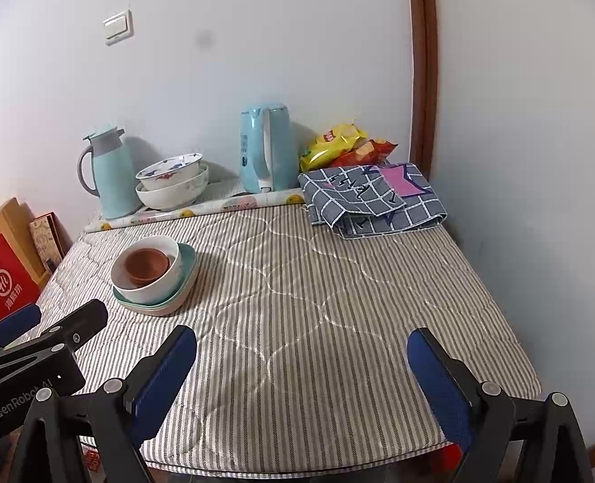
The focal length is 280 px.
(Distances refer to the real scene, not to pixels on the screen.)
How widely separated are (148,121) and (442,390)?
82.5cm

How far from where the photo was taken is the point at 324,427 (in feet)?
0.799

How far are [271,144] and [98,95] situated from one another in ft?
1.836

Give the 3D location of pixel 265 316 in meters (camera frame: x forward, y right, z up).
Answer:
(0.370, -0.044, -0.103)

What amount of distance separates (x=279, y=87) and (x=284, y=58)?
0.082 metres

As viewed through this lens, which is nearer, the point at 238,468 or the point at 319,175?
the point at 238,468

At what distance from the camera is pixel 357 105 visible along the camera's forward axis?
0.678m

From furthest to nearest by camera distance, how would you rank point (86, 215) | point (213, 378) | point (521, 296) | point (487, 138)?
point (86, 215)
point (487, 138)
point (521, 296)
point (213, 378)

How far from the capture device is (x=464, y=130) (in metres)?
0.526

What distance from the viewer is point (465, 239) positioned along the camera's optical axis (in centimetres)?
60.2

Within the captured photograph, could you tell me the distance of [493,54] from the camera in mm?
343

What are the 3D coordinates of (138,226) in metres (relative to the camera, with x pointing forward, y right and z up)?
(0.599, -0.390, 0.040)

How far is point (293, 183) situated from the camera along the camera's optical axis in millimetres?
643

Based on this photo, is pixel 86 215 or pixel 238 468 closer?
pixel 238 468

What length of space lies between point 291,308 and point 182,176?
0.409 m

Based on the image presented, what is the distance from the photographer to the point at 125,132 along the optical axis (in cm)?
63.8

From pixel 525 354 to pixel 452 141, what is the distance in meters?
0.531

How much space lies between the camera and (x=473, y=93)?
0.455 meters

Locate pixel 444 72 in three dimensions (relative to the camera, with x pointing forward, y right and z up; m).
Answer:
(0.536, 0.372, 0.441)

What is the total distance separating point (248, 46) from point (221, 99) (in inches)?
6.38

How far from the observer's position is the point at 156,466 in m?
0.207

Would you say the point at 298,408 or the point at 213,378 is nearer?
the point at 298,408

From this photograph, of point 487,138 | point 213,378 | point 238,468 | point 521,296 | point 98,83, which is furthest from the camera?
point 98,83
